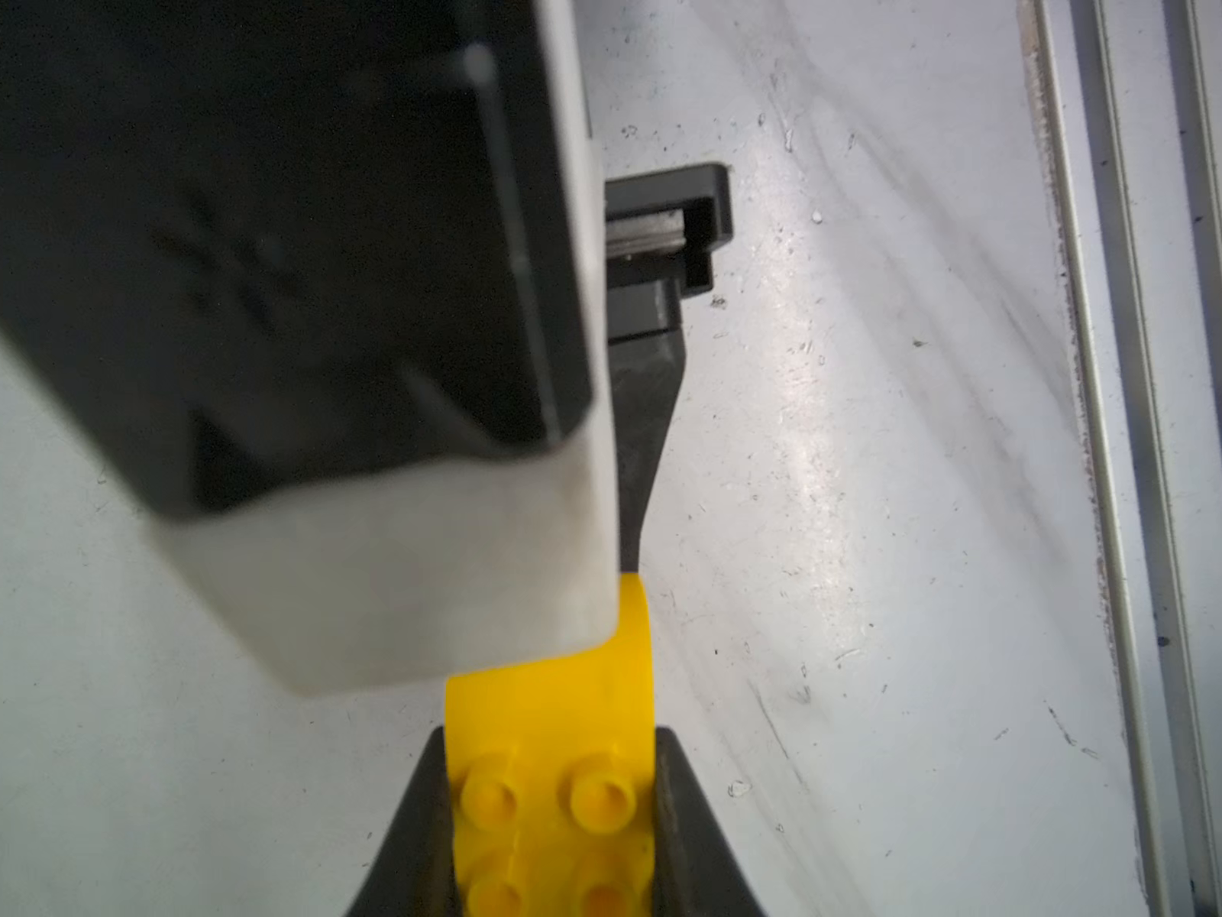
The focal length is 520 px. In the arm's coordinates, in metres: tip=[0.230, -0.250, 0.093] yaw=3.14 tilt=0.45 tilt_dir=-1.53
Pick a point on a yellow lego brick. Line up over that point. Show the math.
Yellow lego brick: pixel (548, 727)
Going straight down, the gripper lands at: (567, 753)
Error right in the image ≈ -0.002 m
Error up in the image ≈ 0.015 m
Image right, in the arm's axes = (cos(yaw), sin(yaw)) = (cos(3.14), sin(3.14)) = (-1.000, 0.002)
Image up, in the arm's axes = (-sin(yaw), cos(yaw)) = (-0.002, -1.000)
Move = error right × image right + error up × image up = -0.002 × (-1.000, 0.002) + 0.015 × (-0.002, -1.000) = (0.002, -0.015) m
Target = tip + move = (0.230, -0.250) + (0.002, -0.015) = (0.232, -0.265) m
Distance to move = √(0.002² + (-0.015)²) = 0.015 m
Already lined up (within 0.02 m)? 0.015 < 0.02, so yes
